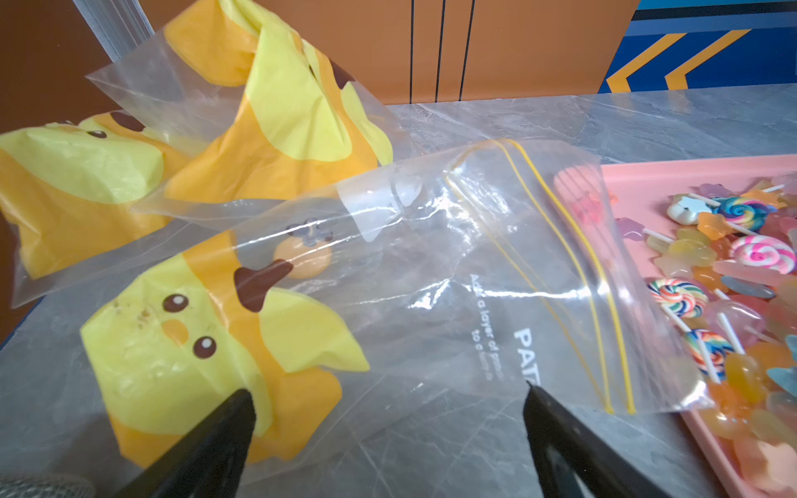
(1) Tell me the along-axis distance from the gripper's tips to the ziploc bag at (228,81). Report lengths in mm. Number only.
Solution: 75
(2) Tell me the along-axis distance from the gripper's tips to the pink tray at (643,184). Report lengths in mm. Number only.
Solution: 185
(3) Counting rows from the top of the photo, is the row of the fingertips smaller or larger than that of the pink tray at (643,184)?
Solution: Larger.
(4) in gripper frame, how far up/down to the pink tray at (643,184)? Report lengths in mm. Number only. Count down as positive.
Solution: -20
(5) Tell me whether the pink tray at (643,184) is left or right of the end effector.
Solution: right
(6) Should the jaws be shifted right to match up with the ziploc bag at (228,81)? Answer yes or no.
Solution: No.
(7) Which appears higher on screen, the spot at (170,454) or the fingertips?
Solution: The fingertips.
